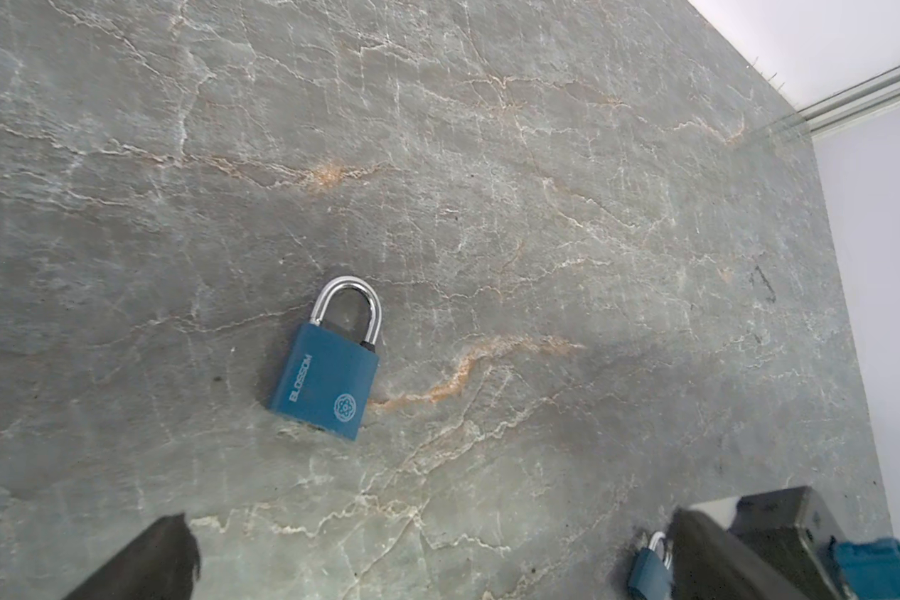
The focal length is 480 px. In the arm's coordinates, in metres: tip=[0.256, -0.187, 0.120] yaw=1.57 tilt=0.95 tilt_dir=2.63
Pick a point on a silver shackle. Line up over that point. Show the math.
Silver shackle: at (338, 283)
Going straight down, the gripper lands at: (250, 501)
Offset right in the picture ≈ 0.027 m
Offset up in the picture ≈ 0.082 m
Picture right, in the arm's axes = (cos(yaw), sin(yaw)) = (cos(1.57), sin(1.57)) = (0.001, 1.000)
Picture up, in the arm's axes = (-sin(yaw), cos(yaw)) = (-1.000, 0.001)
Move = offset right × picture right + offset up × picture up = 0.027 × (0.001, 1.000) + 0.082 × (-1.000, 0.001) = (-0.082, 0.027) m
New position = tip + move = (0.256, -0.187) + (-0.082, 0.027) = (0.174, -0.160) m
Distance to move = √((-0.082)² + 0.027²) = 0.086 m
Lined up already (within 0.02 m)? 0.086 ≥ 0.02, so no
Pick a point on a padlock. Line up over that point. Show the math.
Padlock: at (329, 369)
Going straight down, the gripper lands at: (250, 501)
Offset right in the picture ≈ 0.022 m
Offset up in the picture ≈ 0.046 m
Picture right, in the arm's axes = (cos(yaw), sin(yaw)) = (cos(1.57), sin(1.57)) = (0.001, 1.000)
Picture up, in the arm's axes = (-sin(yaw), cos(yaw)) = (-1.000, 0.001)
Move = offset right × picture right + offset up × picture up = 0.022 × (0.001, 1.000) + 0.046 × (-1.000, 0.001) = (-0.046, 0.022) m
New position = tip + move = (0.256, -0.187) + (-0.046, 0.022) = (0.210, -0.165) m
Distance to move = √((-0.046)² + 0.022²) = 0.051 m
Lined up already (within 0.02 m)? 0.051 ≥ 0.02, so no
